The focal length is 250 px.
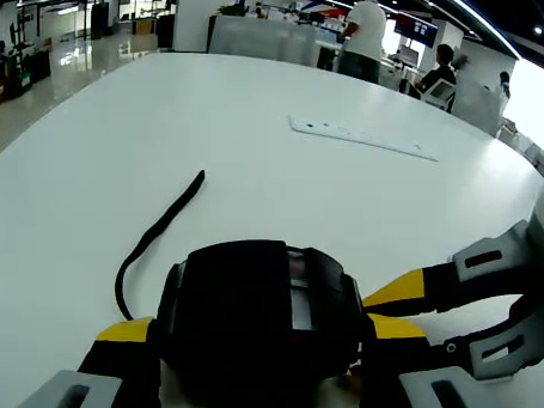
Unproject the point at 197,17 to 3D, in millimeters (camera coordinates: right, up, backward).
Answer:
(-1533, 3808, -4000)

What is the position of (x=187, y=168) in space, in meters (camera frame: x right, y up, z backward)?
(-0.088, 0.037, -0.251)

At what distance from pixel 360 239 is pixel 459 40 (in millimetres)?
7390

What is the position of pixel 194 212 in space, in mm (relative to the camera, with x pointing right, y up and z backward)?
(-66, -7, -207)

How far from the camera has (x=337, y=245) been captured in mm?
208

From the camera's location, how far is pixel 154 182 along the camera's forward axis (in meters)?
0.23

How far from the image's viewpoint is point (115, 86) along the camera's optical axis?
41.2cm

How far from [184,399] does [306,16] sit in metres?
5.95

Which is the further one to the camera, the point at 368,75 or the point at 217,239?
the point at 368,75

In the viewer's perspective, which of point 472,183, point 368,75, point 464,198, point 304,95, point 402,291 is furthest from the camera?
point 368,75

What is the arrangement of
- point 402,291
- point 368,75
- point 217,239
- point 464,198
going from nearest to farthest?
point 402,291 → point 217,239 → point 464,198 → point 368,75

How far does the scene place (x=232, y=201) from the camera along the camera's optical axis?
0.739ft

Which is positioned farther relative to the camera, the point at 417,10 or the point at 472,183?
the point at 417,10

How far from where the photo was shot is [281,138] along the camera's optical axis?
0.33 m

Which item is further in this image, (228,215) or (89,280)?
(228,215)

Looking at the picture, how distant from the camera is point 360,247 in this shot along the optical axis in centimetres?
21.1

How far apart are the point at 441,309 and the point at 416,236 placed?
12.9 centimetres

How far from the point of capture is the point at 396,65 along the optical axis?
322.9 cm

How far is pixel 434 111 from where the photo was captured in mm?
804

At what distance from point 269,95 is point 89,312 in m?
0.46

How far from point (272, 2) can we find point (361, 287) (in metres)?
6.77

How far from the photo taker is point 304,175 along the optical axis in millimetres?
277

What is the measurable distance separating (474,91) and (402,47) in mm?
2982
